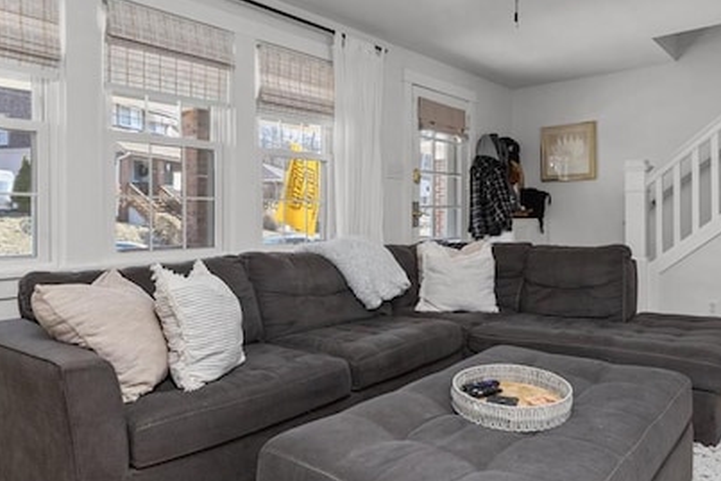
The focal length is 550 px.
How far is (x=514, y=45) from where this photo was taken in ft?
15.3

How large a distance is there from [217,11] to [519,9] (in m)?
2.06

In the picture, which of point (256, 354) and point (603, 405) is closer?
point (603, 405)

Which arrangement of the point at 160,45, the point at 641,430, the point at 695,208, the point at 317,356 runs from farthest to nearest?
the point at 695,208, the point at 160,45, the point at 317,356, the point at 641,430

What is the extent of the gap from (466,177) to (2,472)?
4.56m

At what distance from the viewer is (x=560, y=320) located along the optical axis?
3.15 m

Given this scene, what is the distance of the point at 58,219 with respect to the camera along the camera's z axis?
298 centimetres

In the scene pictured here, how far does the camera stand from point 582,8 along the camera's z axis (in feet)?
12.3

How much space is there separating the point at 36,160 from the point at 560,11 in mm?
3446

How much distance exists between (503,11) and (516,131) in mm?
2597

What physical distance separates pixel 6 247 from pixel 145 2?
1496 millimetres

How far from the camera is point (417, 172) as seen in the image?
5079 mm

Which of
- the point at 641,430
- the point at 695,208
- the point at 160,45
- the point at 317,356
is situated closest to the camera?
the point at 641,430

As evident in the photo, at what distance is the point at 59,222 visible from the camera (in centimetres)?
298

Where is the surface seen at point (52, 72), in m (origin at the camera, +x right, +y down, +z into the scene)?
(-1.53, -0.85, 2.94)

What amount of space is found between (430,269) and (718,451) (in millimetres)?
1860

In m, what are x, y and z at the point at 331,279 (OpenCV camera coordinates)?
(-0.15, 0.22, 3.23)

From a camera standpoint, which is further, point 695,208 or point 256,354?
point 695,208

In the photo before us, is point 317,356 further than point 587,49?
No

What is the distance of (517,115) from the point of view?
248 inches

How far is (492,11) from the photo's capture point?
12.8ft

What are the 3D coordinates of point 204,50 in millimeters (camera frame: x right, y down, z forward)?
(-943, -1175, 3484)

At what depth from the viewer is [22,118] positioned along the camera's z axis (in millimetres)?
2928
